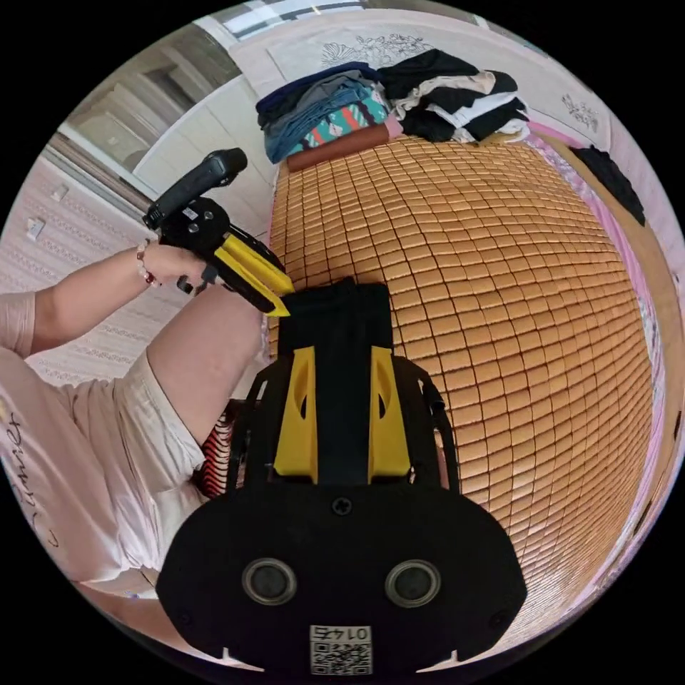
[request] Tell me the distance between the camera and the tan woven bamboo-tile sleeping mat located at [499, 300].
[reply] ~9 inches
[request] How far does pixel [300, 294] sit from pixel [490, 255]?
[reply] ~12 inches
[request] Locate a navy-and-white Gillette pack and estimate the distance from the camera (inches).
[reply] I can't answer that: there isn't a navy-and-white Gillette pack in the photo.
[request] Where along the depth axis is pixel [474, 366], counting from the camera?
[reply] ~8 inches
